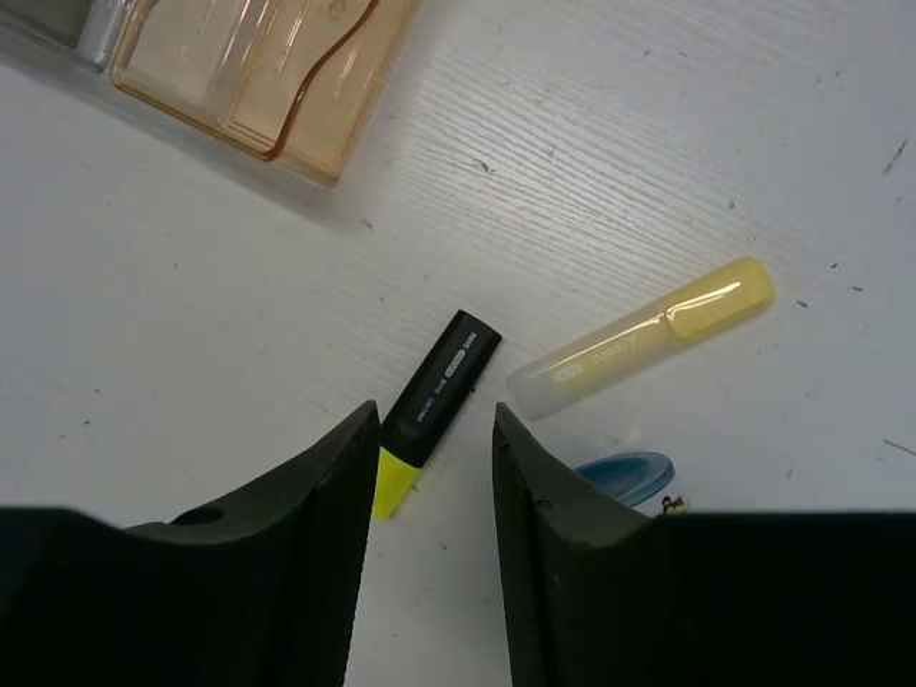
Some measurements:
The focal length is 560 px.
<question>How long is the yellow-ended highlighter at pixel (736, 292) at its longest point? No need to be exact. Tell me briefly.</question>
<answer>Tip to tip, the yellow-ended highlighter at pixel (736, 292) measures about 12cm.</answer>
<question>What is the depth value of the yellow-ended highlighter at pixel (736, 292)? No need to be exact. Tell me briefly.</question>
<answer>Along the camera's viewing axis, the yellow-ended highlighter at pixel (736, 292) is 23cm out.</answer>
